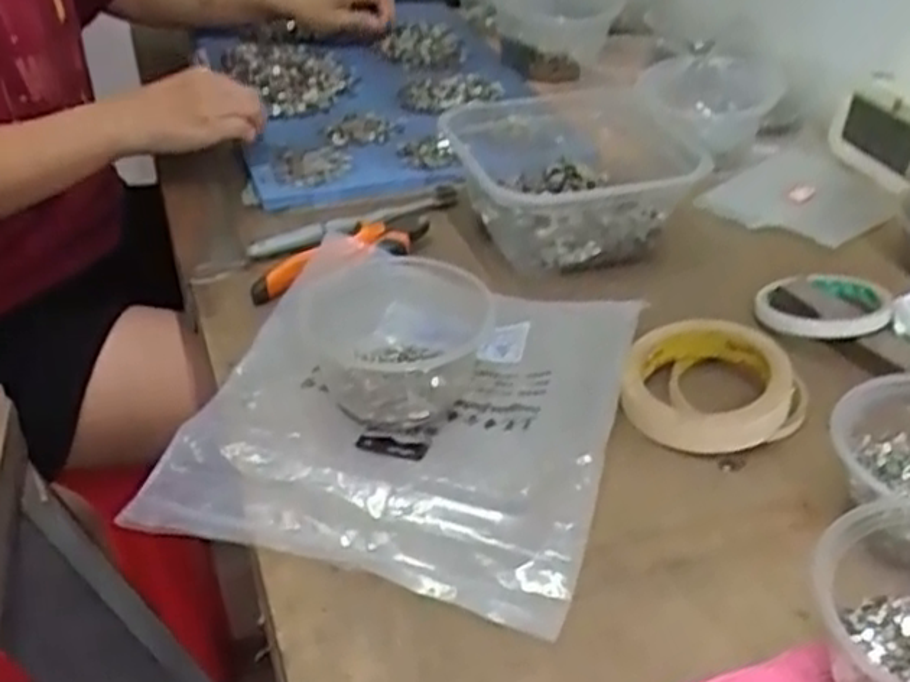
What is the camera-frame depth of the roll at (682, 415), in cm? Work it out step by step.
Edges: (621, 389), (806, 389)
Physical span across the view ≈ 11.2 cm
Span in the image = 806 - 621 = 185 px
Focal length ≈ 960 px
Distance = focal length × physical span / span in the image = 960 × 11.2 / 185 = 58.1 cm
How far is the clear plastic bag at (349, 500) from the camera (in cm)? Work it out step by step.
Edges: (116, 516), (558, 636)
Physical span across the view ≈ 27.2 cm
Span in the image = √((558 - 116)² + (636 - 516)²) = 458 px
Distance = focal length × physical span / span in the image = 960 × 27.2 / 458 = 57.0 cm
